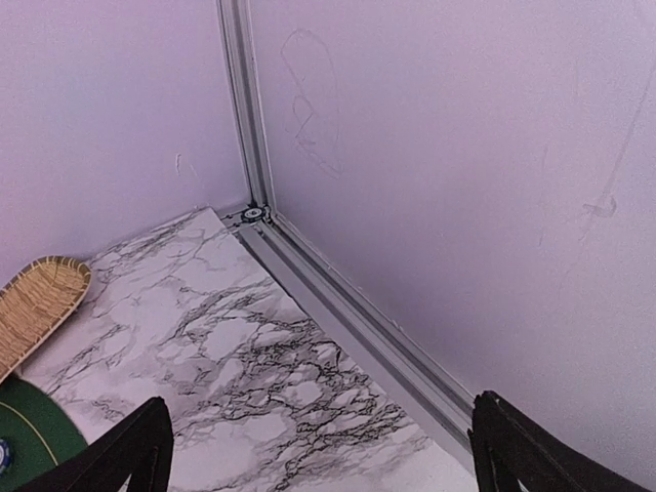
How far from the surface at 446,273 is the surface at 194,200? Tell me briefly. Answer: Roughly 38.5 cm.
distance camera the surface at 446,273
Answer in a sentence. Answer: The surface at 446,273 sits about 27.3 cm away.
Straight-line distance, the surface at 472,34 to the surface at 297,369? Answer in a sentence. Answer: They're about 27.8 cm apart.
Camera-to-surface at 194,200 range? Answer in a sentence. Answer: It's about 50.8 cm away.
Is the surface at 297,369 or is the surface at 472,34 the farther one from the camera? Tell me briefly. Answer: The surface at 297,369, by depth.
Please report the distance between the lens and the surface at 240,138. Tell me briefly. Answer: Somewhere near 49.6 cm.
